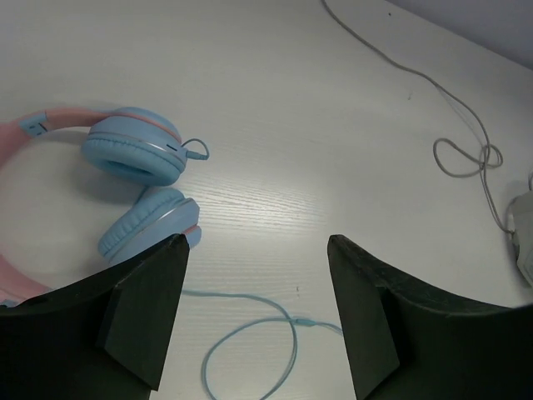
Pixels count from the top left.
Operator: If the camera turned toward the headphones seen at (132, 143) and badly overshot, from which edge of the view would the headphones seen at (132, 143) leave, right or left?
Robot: right
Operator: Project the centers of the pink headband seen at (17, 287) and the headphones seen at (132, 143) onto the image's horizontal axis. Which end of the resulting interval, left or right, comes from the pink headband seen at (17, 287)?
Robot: left
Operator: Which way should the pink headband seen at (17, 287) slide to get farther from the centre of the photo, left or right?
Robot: left
